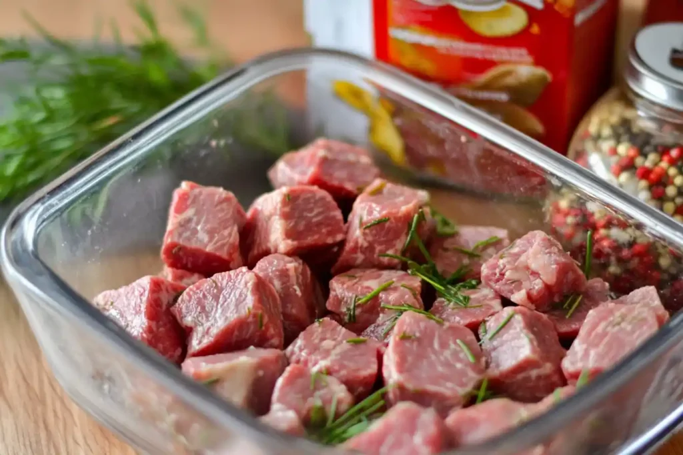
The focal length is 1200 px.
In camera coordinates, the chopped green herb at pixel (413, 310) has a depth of 0.345 meters.
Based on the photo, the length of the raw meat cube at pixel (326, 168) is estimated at 0.036 meters.
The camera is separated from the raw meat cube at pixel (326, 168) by 0.394 meters.
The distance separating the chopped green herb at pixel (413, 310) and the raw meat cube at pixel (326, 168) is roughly 0.070 meters.
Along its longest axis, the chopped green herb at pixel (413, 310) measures 0.018 meters.
